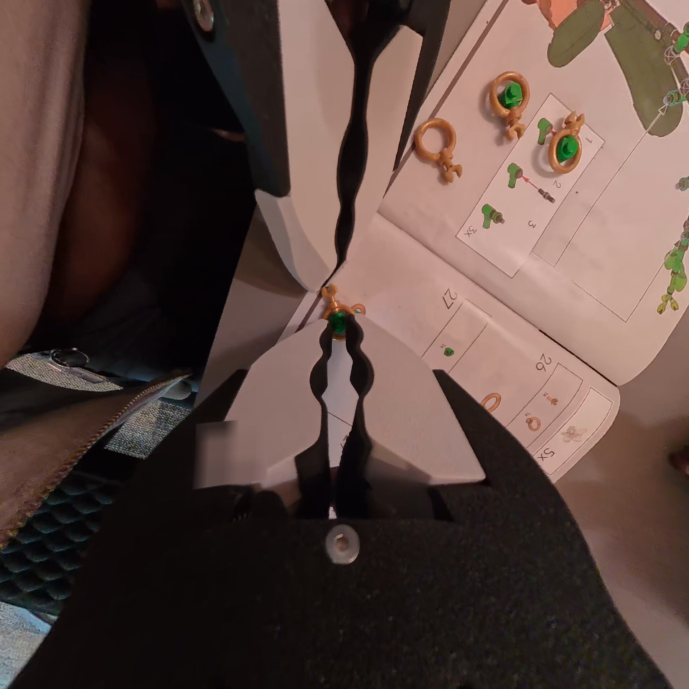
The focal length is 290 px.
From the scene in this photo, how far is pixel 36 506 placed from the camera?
9.7 centimetres

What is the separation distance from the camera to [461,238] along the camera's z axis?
0.147 meters

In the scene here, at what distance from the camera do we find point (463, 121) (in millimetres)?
139

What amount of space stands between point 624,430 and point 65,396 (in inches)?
13.88

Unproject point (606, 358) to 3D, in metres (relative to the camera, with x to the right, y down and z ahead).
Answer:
(0.147, 0.008, 0.163)

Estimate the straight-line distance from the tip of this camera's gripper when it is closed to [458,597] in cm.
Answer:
11.2

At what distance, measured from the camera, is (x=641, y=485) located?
0.585 feet

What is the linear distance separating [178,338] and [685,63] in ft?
1.171

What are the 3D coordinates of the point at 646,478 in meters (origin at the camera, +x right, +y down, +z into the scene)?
(0.186, 0.083, 0.178)

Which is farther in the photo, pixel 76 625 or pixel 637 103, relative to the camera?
pixel 637 103

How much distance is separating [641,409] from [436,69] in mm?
215

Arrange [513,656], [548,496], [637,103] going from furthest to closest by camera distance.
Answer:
[637,103] → [548,496] → [513,656]

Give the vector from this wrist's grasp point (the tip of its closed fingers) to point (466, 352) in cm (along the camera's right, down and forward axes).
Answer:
(6.8, 1.5, 1.4)

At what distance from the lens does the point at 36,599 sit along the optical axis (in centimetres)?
20.5

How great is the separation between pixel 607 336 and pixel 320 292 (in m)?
0.160

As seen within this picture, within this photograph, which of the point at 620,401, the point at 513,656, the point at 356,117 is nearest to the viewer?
the point at 513,656

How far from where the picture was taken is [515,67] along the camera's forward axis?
13.6cm

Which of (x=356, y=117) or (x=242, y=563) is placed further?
(x=356, y=117)

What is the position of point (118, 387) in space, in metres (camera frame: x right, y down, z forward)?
(-0.255, 0.048, 0.326)

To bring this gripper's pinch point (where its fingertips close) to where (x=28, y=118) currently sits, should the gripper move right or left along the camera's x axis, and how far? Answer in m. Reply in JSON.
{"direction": "left", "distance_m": 0.119}

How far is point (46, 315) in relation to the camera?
0.617 feet

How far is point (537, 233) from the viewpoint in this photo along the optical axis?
5.86 inches

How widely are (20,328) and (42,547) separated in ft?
0.540

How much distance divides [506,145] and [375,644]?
0.616 ft

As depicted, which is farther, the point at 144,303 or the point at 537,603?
the point at 144,303

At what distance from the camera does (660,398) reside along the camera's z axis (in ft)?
0.555

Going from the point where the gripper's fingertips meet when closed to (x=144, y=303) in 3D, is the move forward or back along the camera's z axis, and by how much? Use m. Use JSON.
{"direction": "forward", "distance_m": 0.078}
